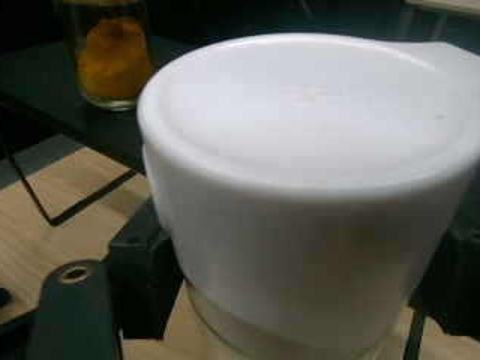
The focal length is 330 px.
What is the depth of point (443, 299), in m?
0.074
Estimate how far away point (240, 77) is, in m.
0.070
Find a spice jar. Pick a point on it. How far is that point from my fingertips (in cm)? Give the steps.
Where the fingertips would meet: at (286, 198), depth ≈ 11.2 cm
Spice jar: at (105, 24), depth ≈ 20.1 cm
Forward = object depth - fingertip depth = 20.1 - 11.2 = 8.9 cm
Right of the fingertips ≈ -10.5 cm
Down from the fingertips ≈ -10.3 cm
Total distance = √(forward² + right² + down²) = √(8.9² + (-10.5)² + (-10.3)²) = 17.2 cm
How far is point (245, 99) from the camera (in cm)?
6.4
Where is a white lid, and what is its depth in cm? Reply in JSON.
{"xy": [293, 111], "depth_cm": 6.1}
